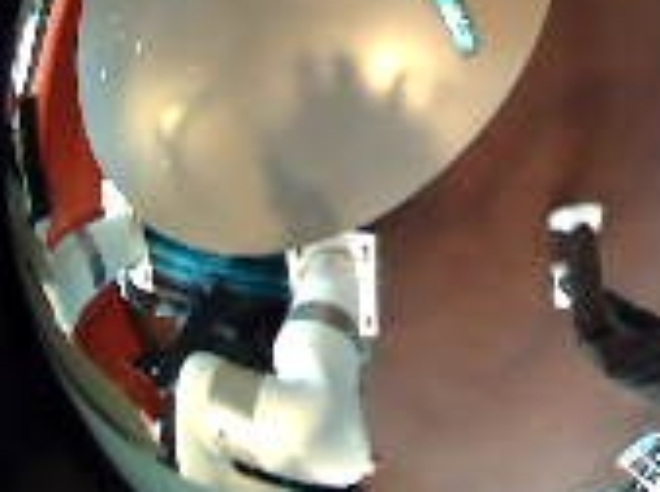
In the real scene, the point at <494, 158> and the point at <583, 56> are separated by 63.1 centimeters, point to point.
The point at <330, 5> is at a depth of 30.7 centimeters.
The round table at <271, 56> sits 34.8 centimeters from the camera.
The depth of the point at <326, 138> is 36.7 centimeters.
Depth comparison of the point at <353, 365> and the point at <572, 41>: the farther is the point at <572, 41>.
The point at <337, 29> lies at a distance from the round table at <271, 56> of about 8.9 centimeters.
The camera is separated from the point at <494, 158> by 98.8 centimeters.
